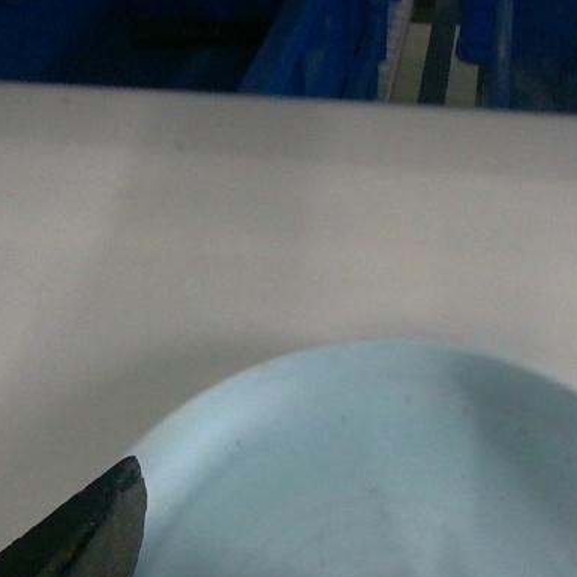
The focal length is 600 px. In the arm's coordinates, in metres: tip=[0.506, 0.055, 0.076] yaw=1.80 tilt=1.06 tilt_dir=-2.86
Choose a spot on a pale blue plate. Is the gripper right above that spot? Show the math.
Pale blue plate: pixel (378, 477)
Where the gripper would land: (397, 562)
Gap right in the image ≈ -0.005 m
Gap up in the image ≈ 0.023 m
Image right, in the arm's axes = (cos(yaw), sin(yaw)) = (cos(1.80), sin(1.80)) = (-0.227, 0.974)
Image up, in the arm's axes = (-sin(yaw), cos(yaw)) = (-0.974, -0.227)
Move = gap right × image right + gap up × image up = -0.005 × (-0.227, 0.974) + 0.023 × (-0.974, -0.227) = (-0.021, -0.010) m
Goal = tip + move = (0.506, 0.055) + (-0.021, -0.010) = (0.485, 0.045) m
Length of the move = √((-0.021)² + (-0.010)²) = 0.023 m
Lined up (within 0.02 m)? 0.023 ≥ 0.02, so no
